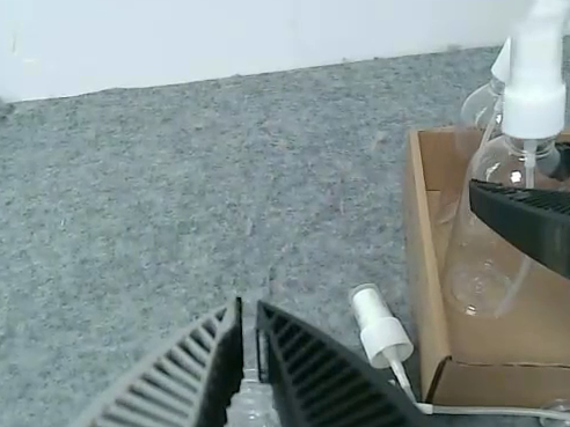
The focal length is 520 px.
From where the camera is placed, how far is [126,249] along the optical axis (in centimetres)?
39.0

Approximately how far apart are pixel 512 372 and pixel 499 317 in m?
0.083

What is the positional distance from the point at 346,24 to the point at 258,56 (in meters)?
0.096

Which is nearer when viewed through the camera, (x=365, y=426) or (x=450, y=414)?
(x=365, y=426)

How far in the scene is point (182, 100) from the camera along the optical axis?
19.85 inches

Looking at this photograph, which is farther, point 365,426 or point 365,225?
point 365,225

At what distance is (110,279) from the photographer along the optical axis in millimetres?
374

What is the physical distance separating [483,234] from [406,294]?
0.242 feet

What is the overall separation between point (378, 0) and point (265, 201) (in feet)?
0.852

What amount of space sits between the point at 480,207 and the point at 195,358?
182mm

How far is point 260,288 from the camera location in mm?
361

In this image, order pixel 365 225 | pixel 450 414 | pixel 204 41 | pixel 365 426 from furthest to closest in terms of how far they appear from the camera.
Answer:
pixel 204 41 → pixel 365 225 → pixel 450 414 → pixel 365 426

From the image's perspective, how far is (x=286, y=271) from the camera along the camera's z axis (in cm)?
36.6

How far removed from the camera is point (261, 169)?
0.431 m

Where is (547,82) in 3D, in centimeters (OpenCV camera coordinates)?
(12.1, -6.0, 24.0)

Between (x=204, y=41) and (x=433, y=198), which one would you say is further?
(x=204, y=41)

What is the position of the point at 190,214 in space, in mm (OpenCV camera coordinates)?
(-73, 1, 406)

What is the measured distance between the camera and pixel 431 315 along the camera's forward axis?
0.267m

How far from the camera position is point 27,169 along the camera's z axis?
17.94 inches

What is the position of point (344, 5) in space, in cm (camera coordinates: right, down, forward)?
(6.0, -20.8, 52.8)

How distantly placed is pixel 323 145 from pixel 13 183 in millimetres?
262

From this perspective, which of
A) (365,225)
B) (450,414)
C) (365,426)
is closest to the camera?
(365,426)

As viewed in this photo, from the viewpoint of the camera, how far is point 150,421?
8.7cm
